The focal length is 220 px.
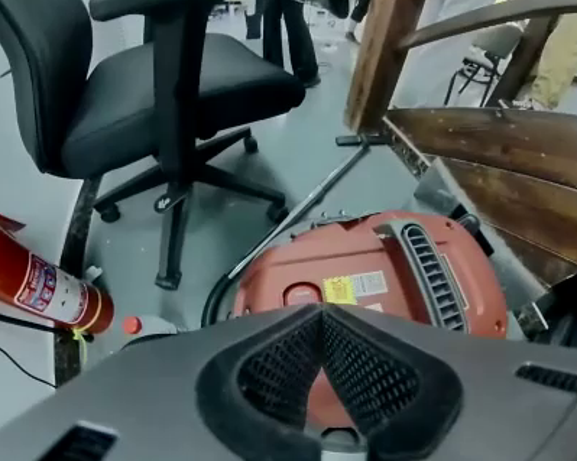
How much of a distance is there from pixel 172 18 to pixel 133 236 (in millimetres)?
721

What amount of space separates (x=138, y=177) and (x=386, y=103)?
1.066 meters

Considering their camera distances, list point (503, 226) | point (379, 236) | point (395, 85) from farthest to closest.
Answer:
point (395, 85) → point (503, 226) → point (379, 236)

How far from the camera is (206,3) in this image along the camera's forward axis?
0.148 m

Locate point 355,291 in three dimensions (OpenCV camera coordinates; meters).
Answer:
(0.060, 0.057, 0.195)

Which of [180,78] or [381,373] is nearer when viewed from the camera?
[381,373]

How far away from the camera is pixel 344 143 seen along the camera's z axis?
957 millimetres

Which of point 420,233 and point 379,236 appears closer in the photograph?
point 420,233

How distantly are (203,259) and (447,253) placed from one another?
0.643 m

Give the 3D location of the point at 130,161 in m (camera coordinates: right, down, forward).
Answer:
(-0.265, -0.105, 0.319)

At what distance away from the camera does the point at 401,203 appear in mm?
798

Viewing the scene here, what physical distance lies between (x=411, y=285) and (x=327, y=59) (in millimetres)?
2182

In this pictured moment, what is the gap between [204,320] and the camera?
0.566 metres

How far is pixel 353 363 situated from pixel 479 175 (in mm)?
831

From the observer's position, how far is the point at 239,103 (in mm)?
340

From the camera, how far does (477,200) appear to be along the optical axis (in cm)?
61.0

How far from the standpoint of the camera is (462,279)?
18.3 centimetres

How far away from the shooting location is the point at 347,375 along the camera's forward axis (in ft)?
0.294

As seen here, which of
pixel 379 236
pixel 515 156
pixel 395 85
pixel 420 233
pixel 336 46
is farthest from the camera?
pixel 336 46

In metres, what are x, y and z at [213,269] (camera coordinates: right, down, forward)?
(-0.225, 0.119, 0.658)

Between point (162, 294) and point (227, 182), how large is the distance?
38.2 cm

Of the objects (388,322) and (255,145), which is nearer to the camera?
(388,322)

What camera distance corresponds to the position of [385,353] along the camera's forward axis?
0.213ft
